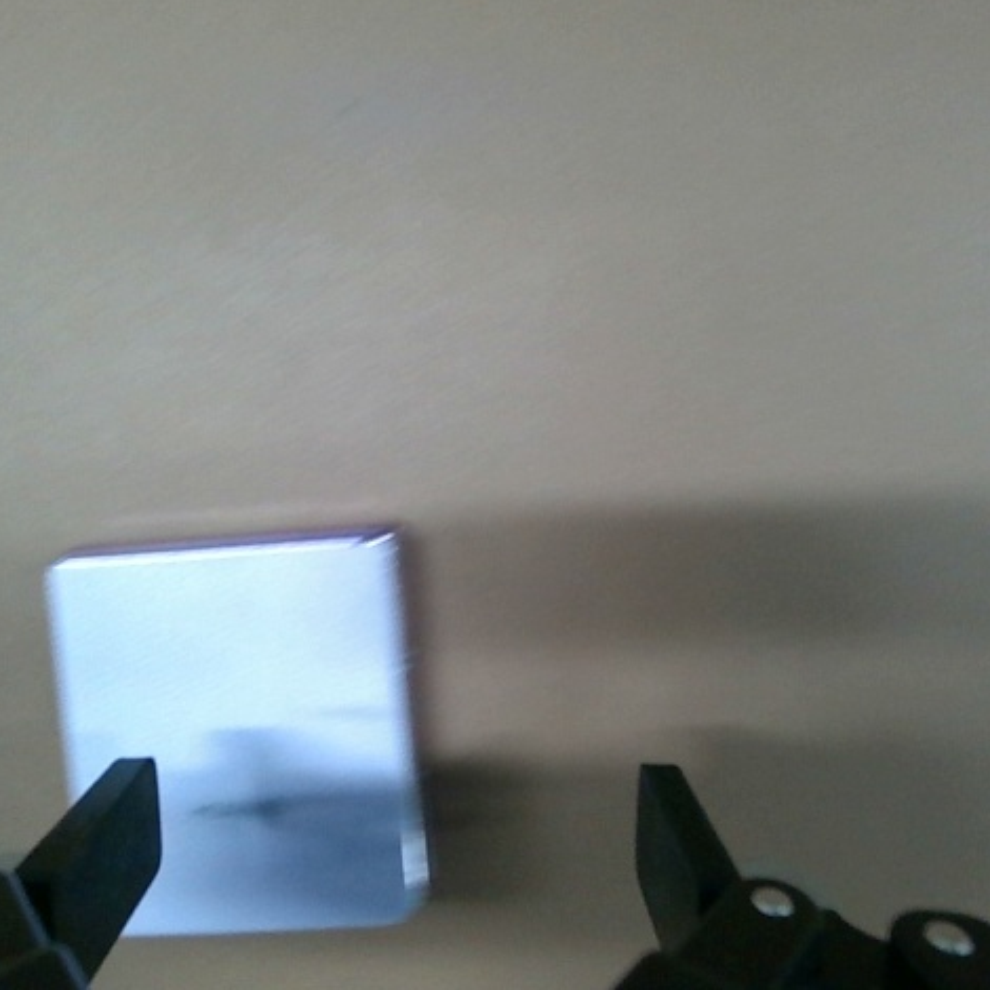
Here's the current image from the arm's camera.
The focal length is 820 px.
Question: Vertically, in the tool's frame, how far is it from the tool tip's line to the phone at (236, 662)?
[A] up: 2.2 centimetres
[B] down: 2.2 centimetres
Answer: [A] up: 2.2 centimetres

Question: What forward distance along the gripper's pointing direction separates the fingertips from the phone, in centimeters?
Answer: 1.2 centimetres.

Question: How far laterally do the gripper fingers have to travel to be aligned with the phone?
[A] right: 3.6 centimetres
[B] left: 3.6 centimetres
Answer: [B] left: 3.6 centimetres

